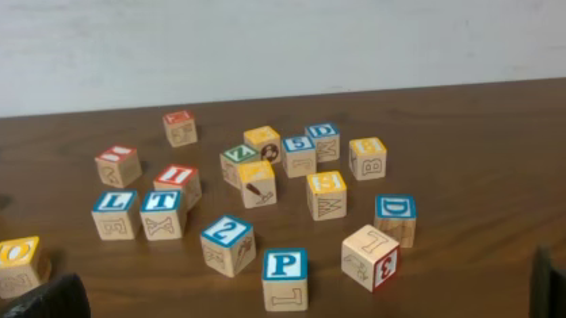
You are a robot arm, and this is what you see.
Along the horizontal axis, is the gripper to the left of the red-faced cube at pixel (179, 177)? no
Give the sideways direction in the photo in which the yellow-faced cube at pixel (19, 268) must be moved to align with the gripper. right
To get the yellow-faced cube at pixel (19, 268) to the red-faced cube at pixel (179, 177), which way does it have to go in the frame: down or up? up
